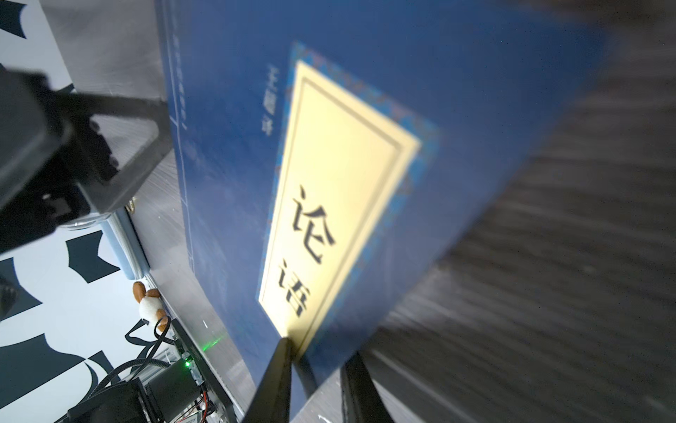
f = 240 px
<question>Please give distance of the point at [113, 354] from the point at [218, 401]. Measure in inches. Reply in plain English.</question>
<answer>Roughly 17.0 inches.</answer>
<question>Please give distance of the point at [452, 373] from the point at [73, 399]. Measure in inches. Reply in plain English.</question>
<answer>Roughly 32.9 inches.</answer>
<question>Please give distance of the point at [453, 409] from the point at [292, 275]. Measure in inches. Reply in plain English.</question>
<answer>Roughly 2.4 inches.</answer>
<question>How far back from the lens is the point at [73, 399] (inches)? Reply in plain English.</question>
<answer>I'd say 20.8 inches.</answer>
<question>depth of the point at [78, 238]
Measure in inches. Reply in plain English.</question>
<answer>Approximately 18.3 inches.</answer>
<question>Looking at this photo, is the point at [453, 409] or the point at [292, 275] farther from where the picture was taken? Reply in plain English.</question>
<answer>The farther one is the point at [292, 275].</answer>
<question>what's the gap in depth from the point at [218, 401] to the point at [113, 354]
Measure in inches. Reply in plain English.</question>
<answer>About 9.2 inches.</answer>
